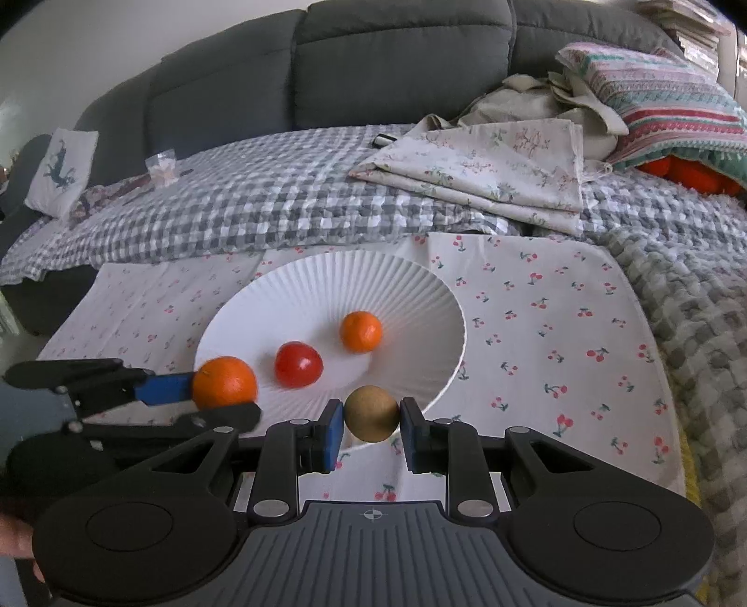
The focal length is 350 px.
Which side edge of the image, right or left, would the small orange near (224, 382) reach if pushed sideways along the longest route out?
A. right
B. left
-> A. right
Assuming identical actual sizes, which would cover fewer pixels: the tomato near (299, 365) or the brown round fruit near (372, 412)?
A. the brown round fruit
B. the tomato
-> B. the tomato
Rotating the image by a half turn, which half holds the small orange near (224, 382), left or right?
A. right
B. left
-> A. right
